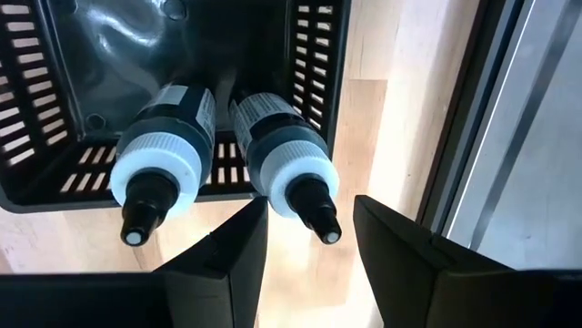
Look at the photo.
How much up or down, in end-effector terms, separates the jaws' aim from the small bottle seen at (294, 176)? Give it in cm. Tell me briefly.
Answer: 1.4 cm up relative to the gripper axis.
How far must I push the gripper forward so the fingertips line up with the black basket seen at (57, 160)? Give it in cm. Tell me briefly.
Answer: Roughly 4.9 cm.
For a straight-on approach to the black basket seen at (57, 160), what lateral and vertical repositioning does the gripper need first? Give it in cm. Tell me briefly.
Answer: Move the gripper 13.4 cm left and 0.2 cm up.
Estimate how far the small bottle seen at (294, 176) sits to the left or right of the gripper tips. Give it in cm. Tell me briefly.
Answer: Roughly 0.9 cm left for the small bottle seen at (294, 176).
